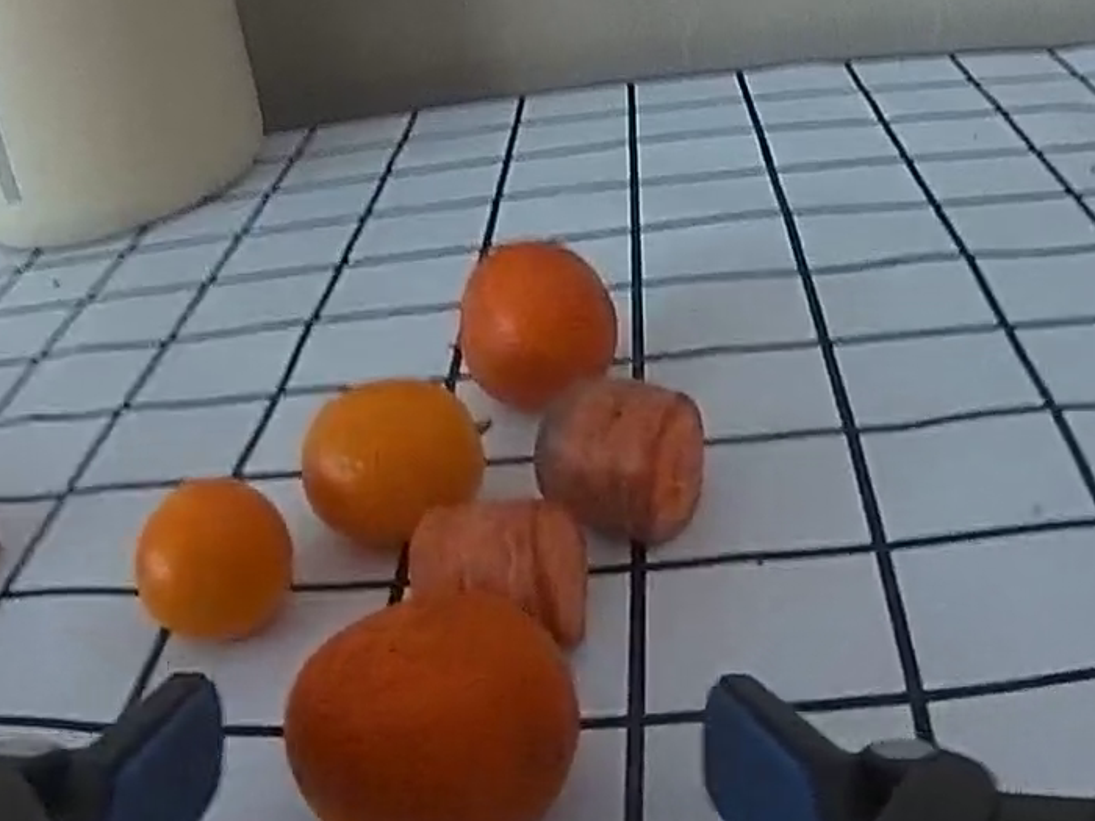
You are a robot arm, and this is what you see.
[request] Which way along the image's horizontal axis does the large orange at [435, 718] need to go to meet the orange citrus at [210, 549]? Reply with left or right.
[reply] left
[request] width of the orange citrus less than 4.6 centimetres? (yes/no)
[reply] yes
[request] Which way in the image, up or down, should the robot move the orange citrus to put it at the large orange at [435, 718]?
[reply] down
